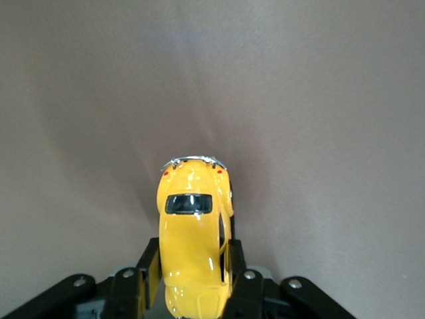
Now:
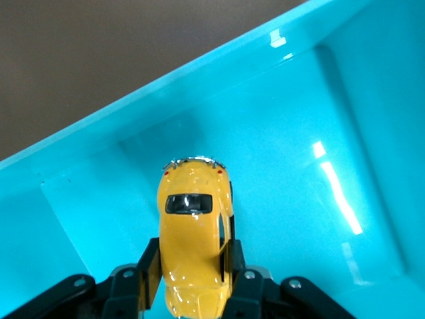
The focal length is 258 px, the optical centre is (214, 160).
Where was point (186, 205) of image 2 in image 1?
moved
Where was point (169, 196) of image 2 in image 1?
moved
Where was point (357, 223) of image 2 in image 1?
out of view
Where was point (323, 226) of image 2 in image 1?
out of view
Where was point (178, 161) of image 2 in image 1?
moved
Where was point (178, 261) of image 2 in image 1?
moved
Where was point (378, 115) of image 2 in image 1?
out of view
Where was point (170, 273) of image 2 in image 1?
moved
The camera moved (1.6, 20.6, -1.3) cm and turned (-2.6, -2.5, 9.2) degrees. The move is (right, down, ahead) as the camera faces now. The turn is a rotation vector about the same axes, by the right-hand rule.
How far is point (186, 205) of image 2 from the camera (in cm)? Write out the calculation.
Match in image 1: it moved, so can't triangulate
Estimated depth ≈ 14.3 cm
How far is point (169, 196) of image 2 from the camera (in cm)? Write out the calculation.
Match in image 1: it moved, so can't triangulate
Estimated depth ≈ 14.7 cm
